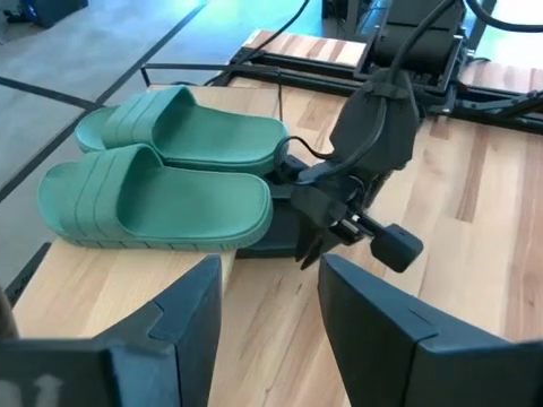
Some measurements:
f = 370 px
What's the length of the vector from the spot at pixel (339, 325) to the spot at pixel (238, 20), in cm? 309.2cm
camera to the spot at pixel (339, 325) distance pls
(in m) 0.090m
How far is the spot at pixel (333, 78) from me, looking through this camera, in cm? 77.2cm
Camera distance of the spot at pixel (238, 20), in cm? 281.3cm
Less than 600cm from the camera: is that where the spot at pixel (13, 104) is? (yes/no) yes
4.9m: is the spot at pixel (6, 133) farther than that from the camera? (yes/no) no
